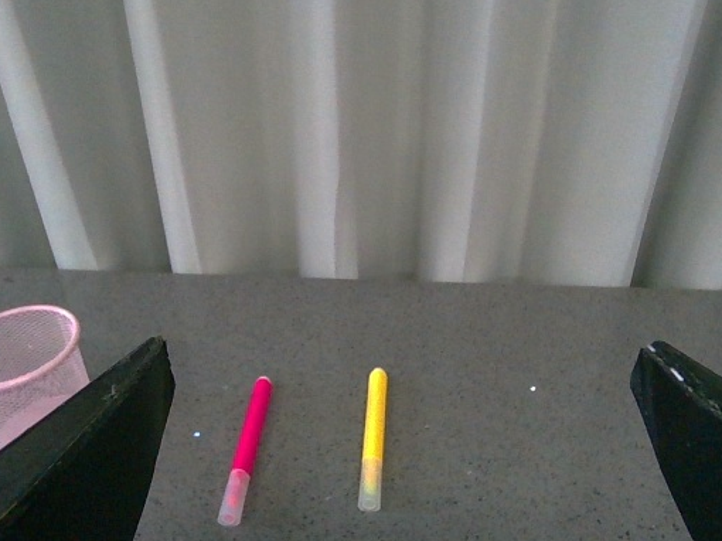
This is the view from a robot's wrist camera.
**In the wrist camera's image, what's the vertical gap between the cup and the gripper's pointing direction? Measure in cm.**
Should be 21.8 centimetres down.

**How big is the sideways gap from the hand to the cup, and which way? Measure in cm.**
Probably 25.2 centimetres to the left.

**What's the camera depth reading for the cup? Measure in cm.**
40.6 centimetres.

